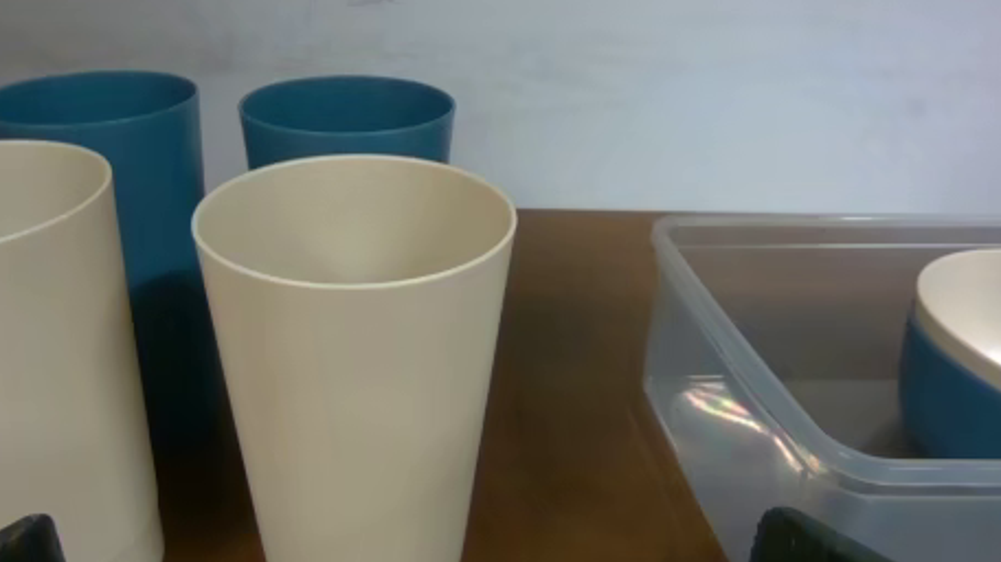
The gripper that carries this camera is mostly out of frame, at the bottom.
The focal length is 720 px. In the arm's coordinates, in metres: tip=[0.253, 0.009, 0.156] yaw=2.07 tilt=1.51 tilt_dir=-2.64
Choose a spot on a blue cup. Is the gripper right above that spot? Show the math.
Blue cup: pixel (306, 102)
Spot straight below the gripper: below the picture
Offset right in the picture ≈ -0.051 m
Offset up in the picture ≈ 0.260 m
Picture right, in the arm's axes = (cos(yaw), sin(yaw)) = (cos(2.07), sin(2.07)) = (-0.479, 0.878)
Picture up, in the arm's axes = (-sin(yaw), cos(yaw)) = (-0.878, -0.479)
Move = offset right × picture right + offset up × picture up = -0.051 × (-0.479, 0.878) + 0.260 × (-0.878, -0.479) = (-0.204, -0.169) m
Target = tip + move = (0.253, 0.009) + (-0.204, -0.169) = (0.049, -0.160) m
Distance to move = √((-0.204)² + (-0.169)²) = 0.265 m
Lined up (within 0.02 m)? 0.265 ≥ 0.02, so no
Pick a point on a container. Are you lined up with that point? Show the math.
Container: pixel (782, 299)
Spot straight below the gripper: below the picture
Offset right in the picture ≈ 0.203 m
Offset up in the picture ≈ 0.272 m
Picture right, in the arm's axes = (cos(yaw), sin(yaw)) = (cos(2.07), sin(2.07)) = (-0.479, 0.878)
Picture up, in the arm's axes = (-sin(yaw), cos(yaw)) = (-0.878, -0.479)
Move = offset right × picture right + offset up × picture up = 0.203 × (-0.479, 0.878) + 0.272 × (-0.878, -0.479) = (-0.336, 0.048) m
Target = tip + move = (0.253, 0.009) + (-0.336, 0.048) = (-0.083, 0.057) m
Distance to move = √((-0.336)² + 0.048²) = 0.339 m
Lined up (within 0.02 m)? 0.339 ≥ 0.02, so no
